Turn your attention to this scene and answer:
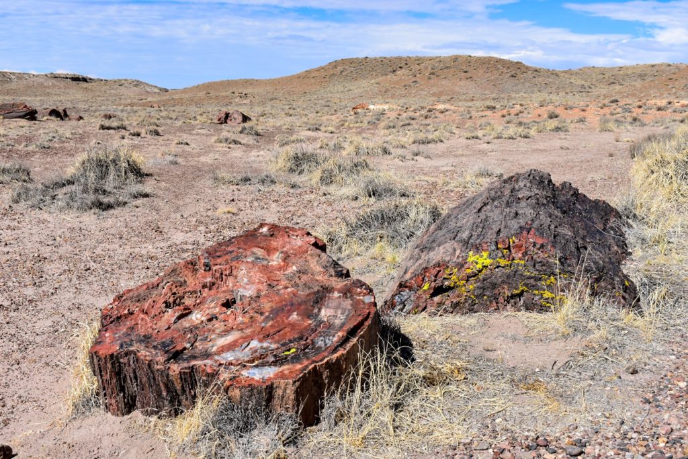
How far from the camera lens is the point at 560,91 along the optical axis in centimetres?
4628

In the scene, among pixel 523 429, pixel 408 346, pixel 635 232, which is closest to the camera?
pixel 523 429

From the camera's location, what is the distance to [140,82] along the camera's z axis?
79.0m

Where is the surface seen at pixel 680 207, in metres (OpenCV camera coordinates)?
(4.14, -0.27, 6.84)

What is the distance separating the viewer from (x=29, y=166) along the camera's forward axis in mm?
13188

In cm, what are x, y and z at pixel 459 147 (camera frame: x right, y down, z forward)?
(338, -239, 1625)

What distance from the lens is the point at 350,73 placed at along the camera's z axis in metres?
63.1

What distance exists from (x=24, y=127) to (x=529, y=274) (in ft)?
67.5

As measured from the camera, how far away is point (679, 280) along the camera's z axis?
176 inches

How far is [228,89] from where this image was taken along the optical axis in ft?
205

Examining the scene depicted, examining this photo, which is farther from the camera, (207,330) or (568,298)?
(568,298)

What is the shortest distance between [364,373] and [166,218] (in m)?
6.61

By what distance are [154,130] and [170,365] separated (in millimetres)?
17958

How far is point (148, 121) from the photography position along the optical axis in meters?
23.0

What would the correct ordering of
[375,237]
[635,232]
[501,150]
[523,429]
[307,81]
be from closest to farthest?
1. [523,429]
2. [635,232]
3. [375,237]
4. [501,150]
5. [307,81]

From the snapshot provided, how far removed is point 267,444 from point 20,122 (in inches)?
865

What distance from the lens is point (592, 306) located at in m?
4.02

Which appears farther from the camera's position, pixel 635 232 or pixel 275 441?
pixel 635 232

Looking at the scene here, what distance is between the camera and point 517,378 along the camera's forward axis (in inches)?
133

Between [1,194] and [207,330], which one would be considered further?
[1,194]

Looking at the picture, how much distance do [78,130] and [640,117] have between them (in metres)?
21.6

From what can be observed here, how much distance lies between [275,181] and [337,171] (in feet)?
4.24

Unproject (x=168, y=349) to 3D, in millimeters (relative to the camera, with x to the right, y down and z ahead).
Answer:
(-992, 676, 3145)
